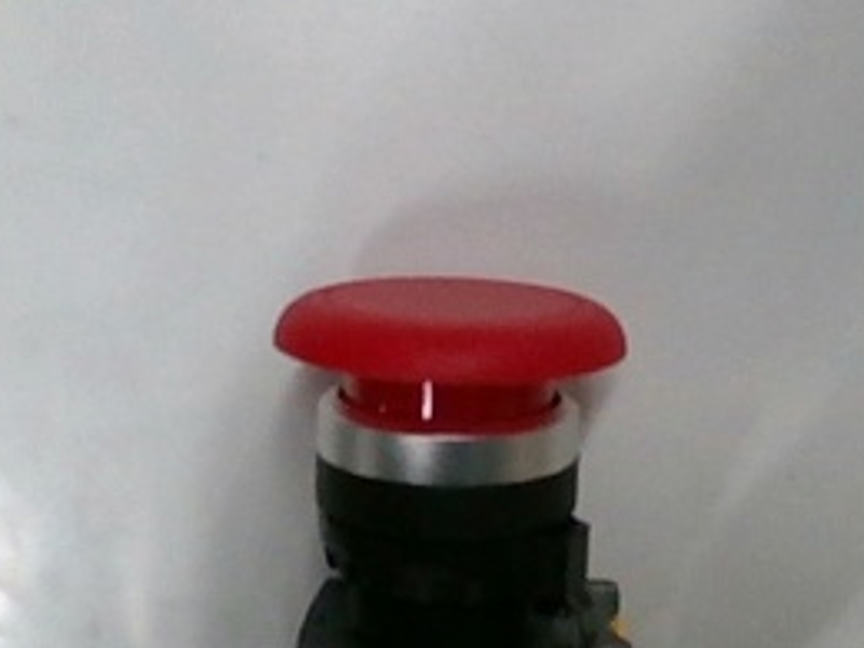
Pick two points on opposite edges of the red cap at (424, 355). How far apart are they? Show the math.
True span ≈ 3.5 cm
Endpoints: (294, 355), (623, 355)
Span in the image = 623 − 294 = 329 px
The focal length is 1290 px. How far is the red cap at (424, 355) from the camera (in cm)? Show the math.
Distance from the camera = focal length × true span / span in the image = 1290 × 3.5 / 329 = 13.7 cm
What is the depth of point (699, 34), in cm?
16.3
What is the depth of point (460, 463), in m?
0.13
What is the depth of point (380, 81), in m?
0.16
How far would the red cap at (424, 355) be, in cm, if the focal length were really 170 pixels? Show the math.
Distance from the camera = focal length × true span / span in the image = 170 × 3.5 / 329 = 1.8 cm
